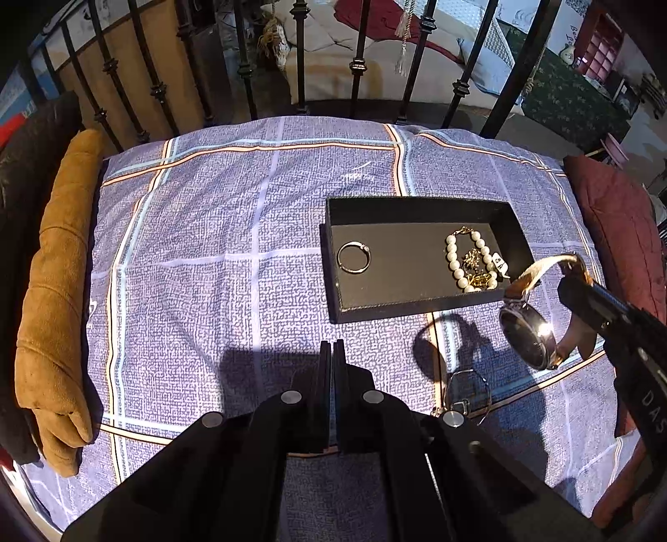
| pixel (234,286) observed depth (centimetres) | 20.7 |
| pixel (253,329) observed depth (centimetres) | 19.6 |
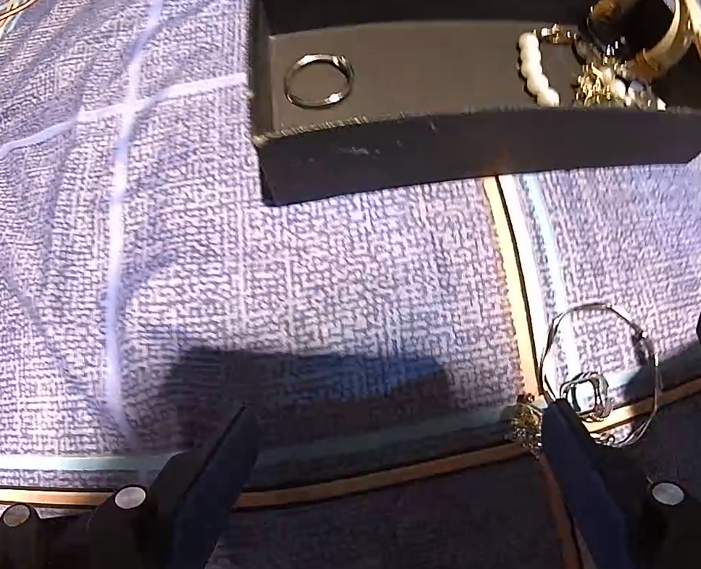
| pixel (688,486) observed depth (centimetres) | 12.2 |
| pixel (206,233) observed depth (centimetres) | 15.7 |
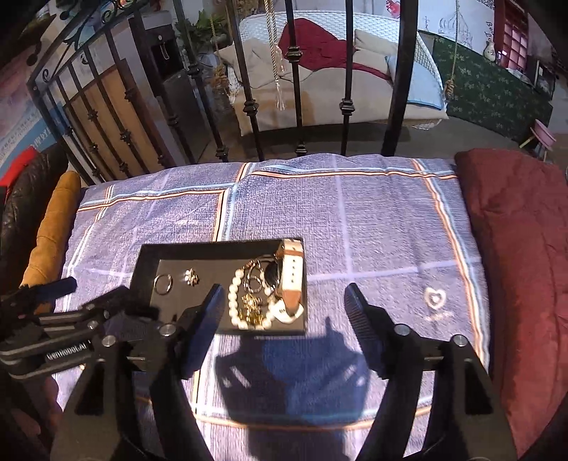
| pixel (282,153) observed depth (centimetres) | 116.5 |
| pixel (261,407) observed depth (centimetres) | 16.1 |
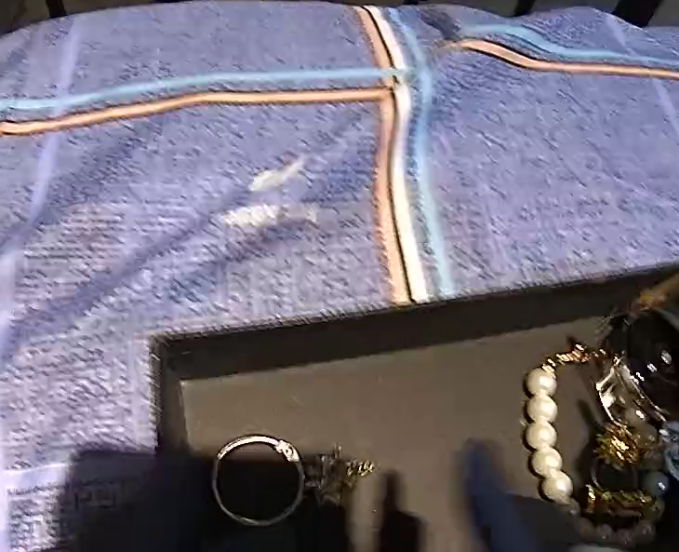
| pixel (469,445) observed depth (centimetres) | 18.2 |
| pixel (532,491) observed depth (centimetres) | 17.7 |
